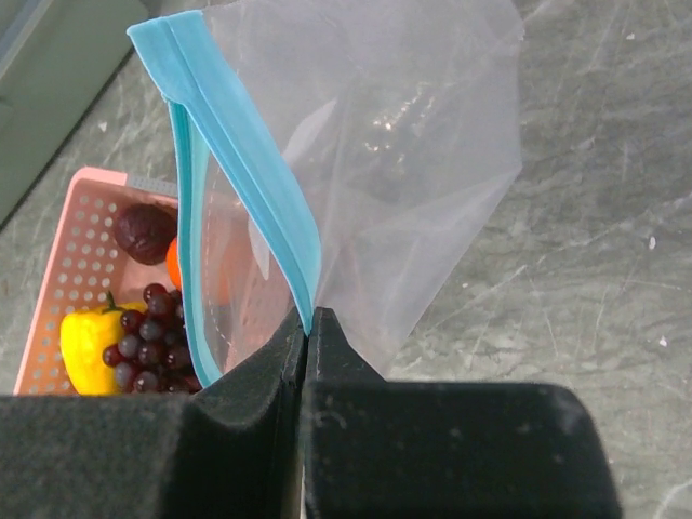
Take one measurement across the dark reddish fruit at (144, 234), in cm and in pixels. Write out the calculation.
True size: about 5.4 cm
Endpoints: (138, 261), (151, 204)
Size in the image = sqrt((151 - 138)^2 + (261 - 204)^2) = 58 px
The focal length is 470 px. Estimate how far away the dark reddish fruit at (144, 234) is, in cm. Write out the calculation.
Depth = focal length * true size / size in the image = 470 * 5.4 / 58 = 43.8 cm
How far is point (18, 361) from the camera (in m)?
0.53
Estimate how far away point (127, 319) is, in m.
0.39
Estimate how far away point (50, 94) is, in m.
0.48
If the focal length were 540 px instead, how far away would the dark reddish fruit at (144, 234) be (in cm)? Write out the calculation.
Depth = focal length * true size / size in the image = 540 * 5.4 / 58 = 50.3 cm
